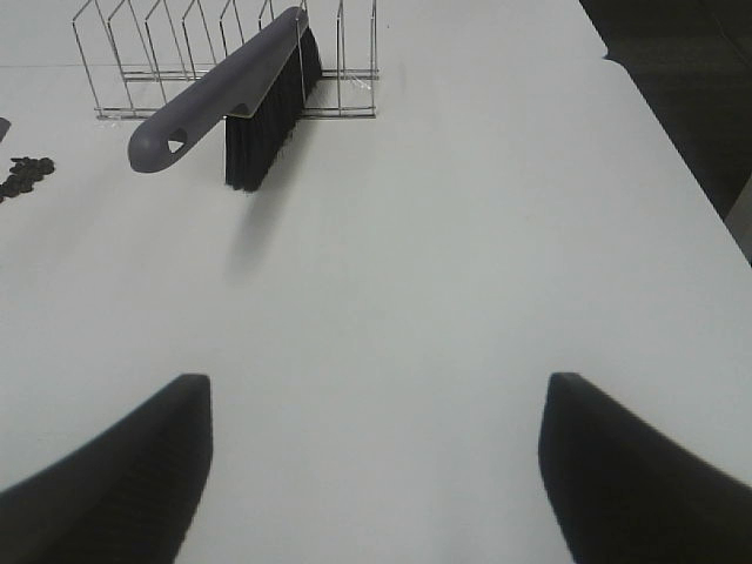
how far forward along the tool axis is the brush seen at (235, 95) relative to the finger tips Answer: 381 millimetres
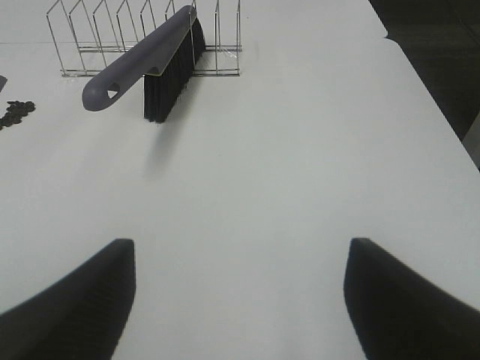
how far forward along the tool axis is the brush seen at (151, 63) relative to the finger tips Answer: 383 millimetres
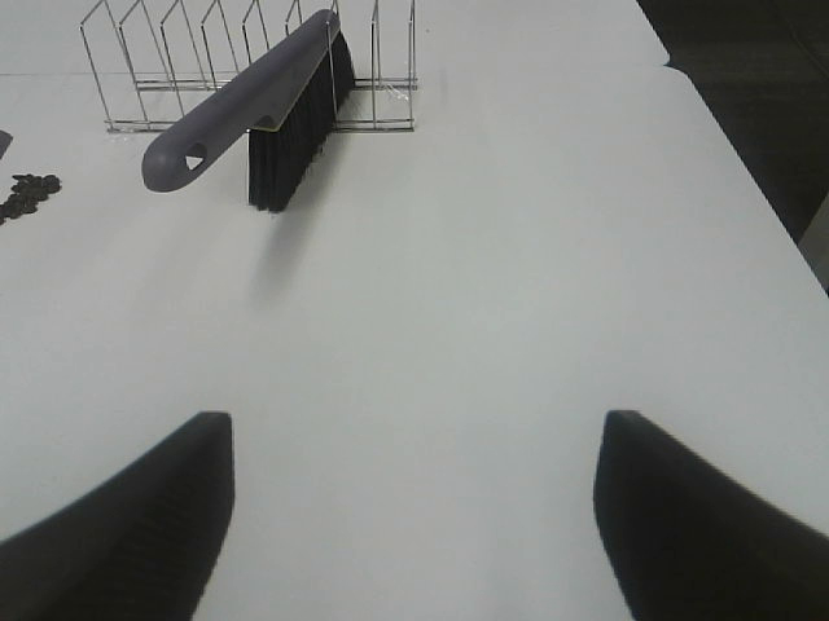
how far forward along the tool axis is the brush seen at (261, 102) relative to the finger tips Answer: 384 millimetres
